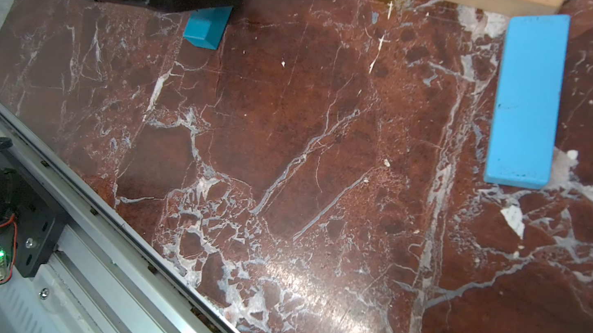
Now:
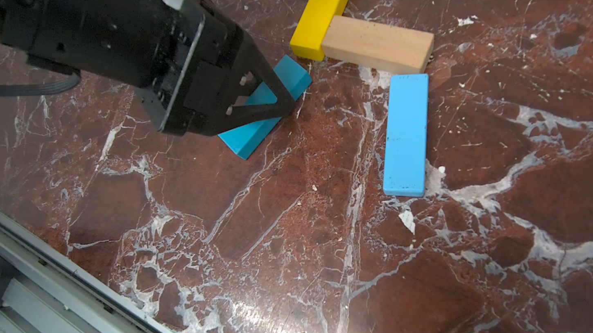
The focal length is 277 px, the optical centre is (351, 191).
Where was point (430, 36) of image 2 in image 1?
out of view
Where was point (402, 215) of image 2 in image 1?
[506, 211]
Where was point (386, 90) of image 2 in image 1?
[496, 39]
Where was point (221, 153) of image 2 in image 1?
[275, 111]
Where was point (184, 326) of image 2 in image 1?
[227, 303]
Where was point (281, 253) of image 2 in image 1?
[341, 238]
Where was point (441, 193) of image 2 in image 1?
[568, 188]
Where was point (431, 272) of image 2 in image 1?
[542, 293]
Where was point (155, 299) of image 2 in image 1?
[198, 268]
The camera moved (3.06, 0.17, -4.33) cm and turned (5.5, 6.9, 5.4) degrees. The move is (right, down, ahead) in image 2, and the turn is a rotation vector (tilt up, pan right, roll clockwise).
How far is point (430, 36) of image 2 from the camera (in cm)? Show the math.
In image 1: out of view, so can't triangulate
Depth by eye ≈ 21.6 cm
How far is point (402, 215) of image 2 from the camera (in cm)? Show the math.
In image 1: (506, 211)
Lens distortion: small
Without the rotation = (506, 211) rotated by (-5.5, -6.9, -5.4) degrees = (468, 224)
Disparity in x = 468 - 402 = 66 px
Pixels from centre = 468 - 351 = 117 px
Depth = (focal length · move right - pixels from centre · move ahead) / disparity = (277 · 3.06 - 117 · (-4.33)) / 66 = (847.62 - (-506.61)) / 66 = 1354.23 / 66 = 20.5 cm
